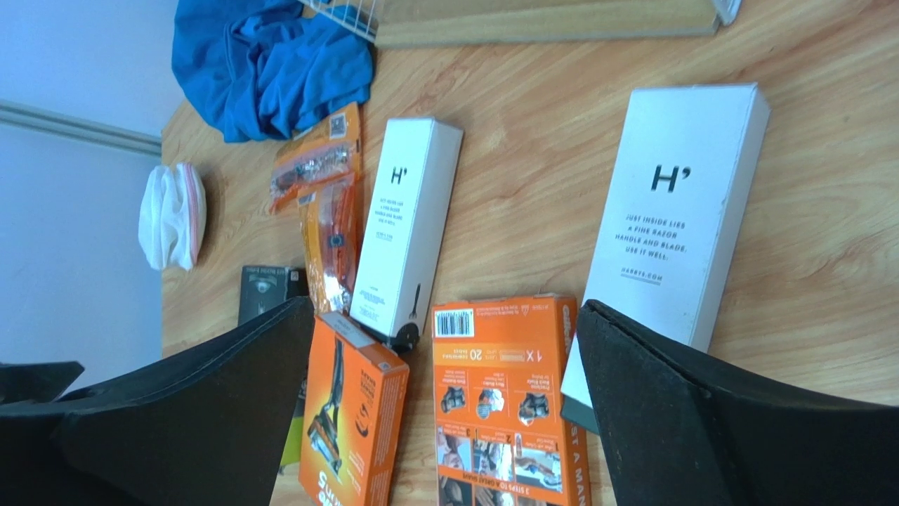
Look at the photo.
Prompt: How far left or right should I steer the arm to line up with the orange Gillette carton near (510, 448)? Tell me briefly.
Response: Around 41 millimetres right.

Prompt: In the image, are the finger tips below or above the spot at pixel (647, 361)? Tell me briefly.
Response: The finger tips appear above the spot at pixel (647, 361) in the image.

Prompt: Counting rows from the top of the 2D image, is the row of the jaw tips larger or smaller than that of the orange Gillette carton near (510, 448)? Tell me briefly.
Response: The row number is smaller for the jaw tips.

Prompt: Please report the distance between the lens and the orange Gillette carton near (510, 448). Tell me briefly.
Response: The camera is 272 millimetres from the orange Gillette carton near (510, 448).

